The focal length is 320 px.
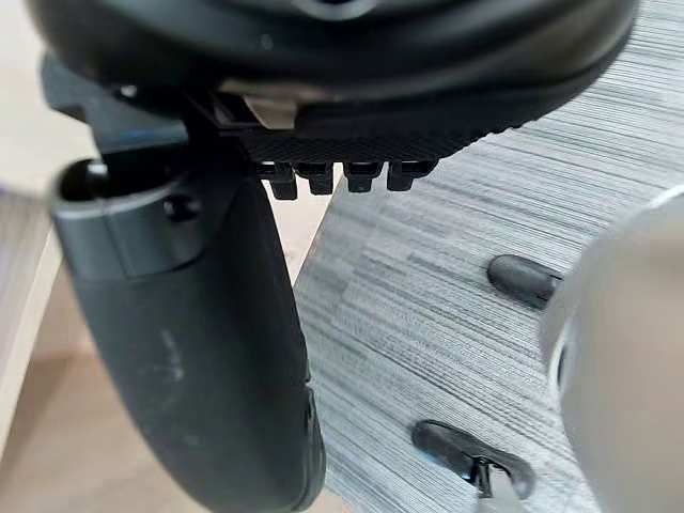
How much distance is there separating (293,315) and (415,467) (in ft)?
2.12

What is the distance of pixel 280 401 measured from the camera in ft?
0.23

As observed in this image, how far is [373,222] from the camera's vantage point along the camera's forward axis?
26.84 inches

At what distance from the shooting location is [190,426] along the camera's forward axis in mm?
60

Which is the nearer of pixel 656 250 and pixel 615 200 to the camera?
pixel 656 250

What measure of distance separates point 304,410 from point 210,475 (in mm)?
23

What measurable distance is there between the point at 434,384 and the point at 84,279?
0.63m

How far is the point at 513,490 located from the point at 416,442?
0.16m

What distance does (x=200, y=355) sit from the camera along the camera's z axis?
5.4 cm

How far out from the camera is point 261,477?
0.232ft

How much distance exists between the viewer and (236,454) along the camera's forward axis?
0.07 m

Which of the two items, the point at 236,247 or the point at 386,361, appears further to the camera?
the point at 386,361

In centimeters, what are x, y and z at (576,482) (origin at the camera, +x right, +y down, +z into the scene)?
(35.5, 34.3, 49.4)

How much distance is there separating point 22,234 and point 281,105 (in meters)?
0.40

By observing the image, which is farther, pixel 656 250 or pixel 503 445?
pixel 503 445

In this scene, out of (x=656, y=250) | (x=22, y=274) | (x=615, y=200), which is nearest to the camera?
(x=656, y=250)

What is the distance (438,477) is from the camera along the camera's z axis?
57.3cm

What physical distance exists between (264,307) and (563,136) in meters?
0.67

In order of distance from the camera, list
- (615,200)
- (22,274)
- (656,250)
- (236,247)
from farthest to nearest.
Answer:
(615,200) → (22,274) → (656,250) → (236,247)

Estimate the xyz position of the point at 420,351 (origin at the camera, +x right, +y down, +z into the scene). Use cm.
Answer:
(13.9, 17.1, 61.2)

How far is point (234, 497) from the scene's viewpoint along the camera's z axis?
0.07m

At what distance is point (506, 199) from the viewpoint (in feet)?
1.91

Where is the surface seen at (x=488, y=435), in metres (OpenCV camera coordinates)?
(0.241, 0.297, 0.550)
